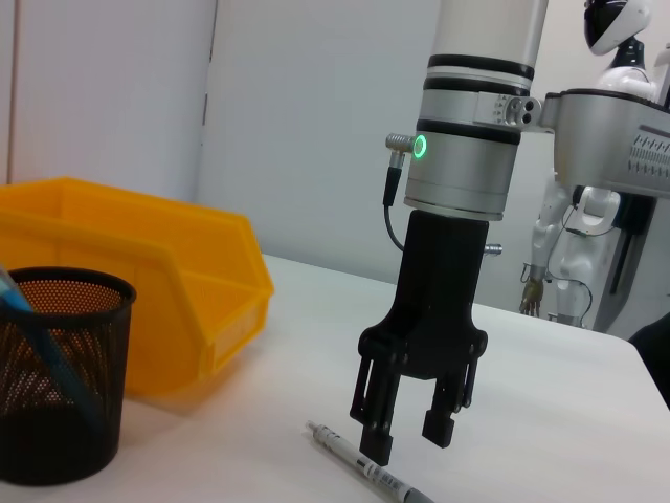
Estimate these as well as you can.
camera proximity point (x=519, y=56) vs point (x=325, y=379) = point (x=519, y=56)
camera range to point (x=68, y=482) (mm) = 363
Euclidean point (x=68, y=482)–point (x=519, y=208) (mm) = 2432
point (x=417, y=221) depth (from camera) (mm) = 339
